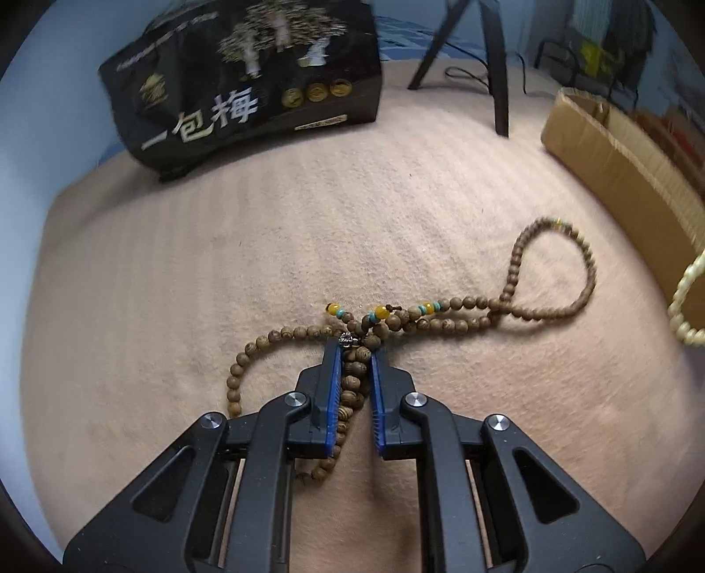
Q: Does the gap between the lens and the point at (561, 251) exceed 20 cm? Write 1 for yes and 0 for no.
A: 0
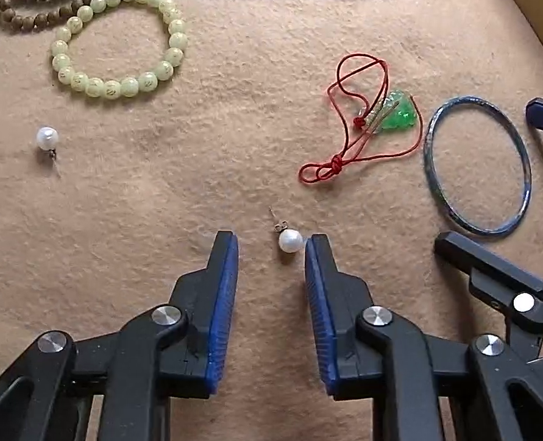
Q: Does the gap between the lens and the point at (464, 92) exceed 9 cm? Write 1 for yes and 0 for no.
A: 1
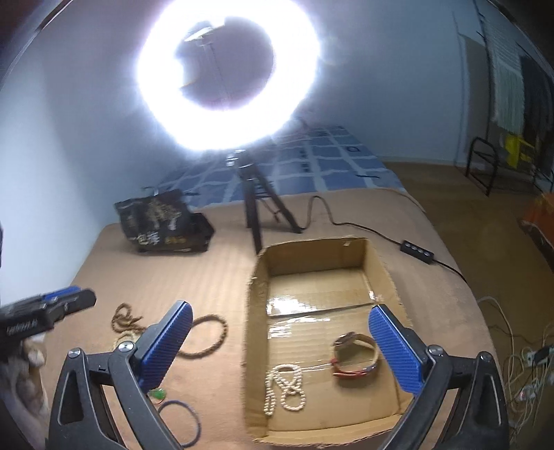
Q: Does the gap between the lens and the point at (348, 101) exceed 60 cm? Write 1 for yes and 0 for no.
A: 1
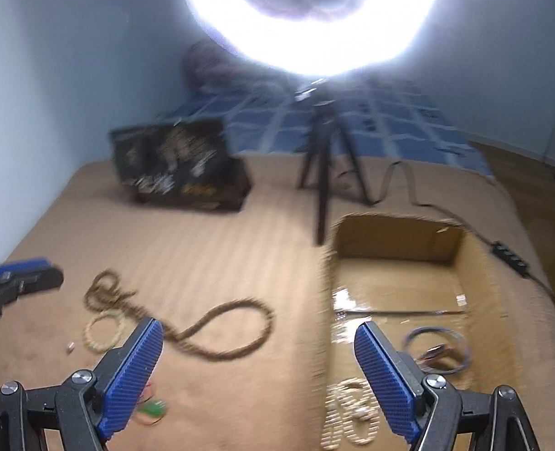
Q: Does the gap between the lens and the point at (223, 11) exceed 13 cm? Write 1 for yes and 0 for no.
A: 1
